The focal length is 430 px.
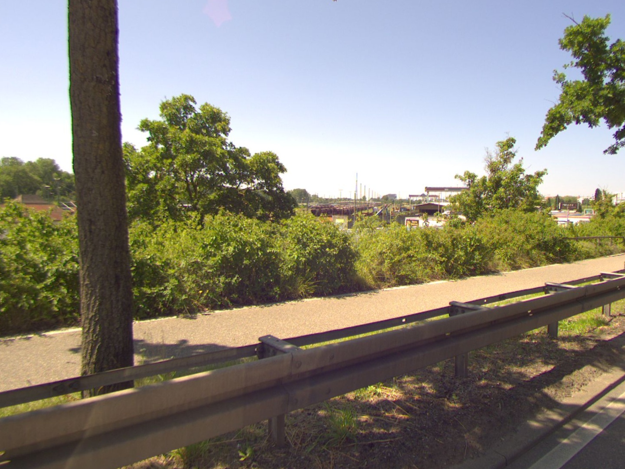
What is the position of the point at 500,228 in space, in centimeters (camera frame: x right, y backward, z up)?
(565, -1275, 16)

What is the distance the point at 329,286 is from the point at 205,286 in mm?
2189

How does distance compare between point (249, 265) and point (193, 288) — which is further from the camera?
point (249, 265)

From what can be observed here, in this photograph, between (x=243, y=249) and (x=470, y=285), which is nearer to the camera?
(x=243, y=249)

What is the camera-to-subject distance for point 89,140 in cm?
241

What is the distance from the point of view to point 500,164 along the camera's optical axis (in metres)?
18.8

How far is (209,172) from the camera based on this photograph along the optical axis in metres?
11.6

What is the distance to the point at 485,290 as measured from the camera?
8.38 metres

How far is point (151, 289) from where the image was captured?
5.58 m

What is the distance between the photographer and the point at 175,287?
5.71 m

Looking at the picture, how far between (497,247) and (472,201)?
25.7 feet

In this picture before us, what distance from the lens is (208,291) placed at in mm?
6140

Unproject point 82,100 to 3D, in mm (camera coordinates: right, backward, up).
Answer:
(-1250, -2374, 705)

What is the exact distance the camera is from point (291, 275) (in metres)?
7.26

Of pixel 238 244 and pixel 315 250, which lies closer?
pixel 238 244

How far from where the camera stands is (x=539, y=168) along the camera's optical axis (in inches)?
740

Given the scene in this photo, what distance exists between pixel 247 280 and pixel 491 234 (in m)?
7.48

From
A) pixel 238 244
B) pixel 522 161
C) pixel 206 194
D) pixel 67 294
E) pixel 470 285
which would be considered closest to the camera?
pixel 67 294

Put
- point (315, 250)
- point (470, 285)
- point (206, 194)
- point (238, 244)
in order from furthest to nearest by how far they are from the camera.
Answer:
point (206, 194), point (470, 285), point (315, 250), point (238, 244)

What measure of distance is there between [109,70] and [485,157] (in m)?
18.6

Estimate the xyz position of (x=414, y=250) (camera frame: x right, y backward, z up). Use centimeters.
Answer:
(240, -1003, -37)

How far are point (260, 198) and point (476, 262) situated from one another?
6.66 m

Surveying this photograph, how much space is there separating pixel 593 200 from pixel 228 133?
34144 mm
